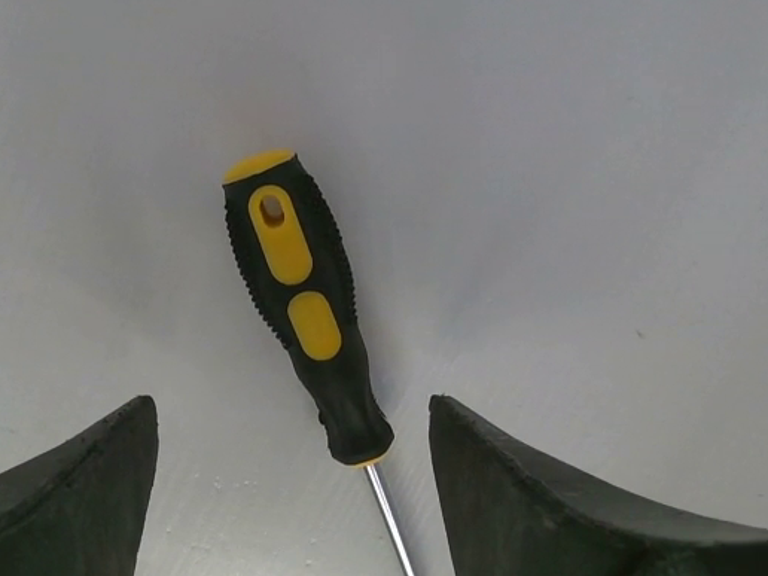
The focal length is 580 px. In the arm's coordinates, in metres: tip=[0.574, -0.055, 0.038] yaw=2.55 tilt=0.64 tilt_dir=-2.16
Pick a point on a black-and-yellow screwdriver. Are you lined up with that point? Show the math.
Black-and-yellow screwdriver: at (282, 225)
Where the gripper would land if lowered vertically: (293, 390)
Gap right in the image ≈ -0.002 m
Gap up in the image ≈ 0.047 m
Image right, in the arm's axes = (cos(yaw), sin(yaw)) = (cos(2.55), sin(2.55)) = (-0.830, 0.558)
Image up, in the arm's axes = (-sin(yaw), cos(yaw)) = (-0.558, -0.830)
Move = gap right × image right + gap up × image up = -0.002 × (-0.830, 0.558) + 0.047 × (-0.558, -0.830) = (-0.025, -0.040) m
Target = tip + move = (0.574, -0.055) + (-0.025, -0.040) = (0.549, -0.095) m
Distance to move = √((-0.025)² + (-0.040)²) = 0.047 m
Lined up (within 0.02 m)? 0.047 ≥ 0.02, so no
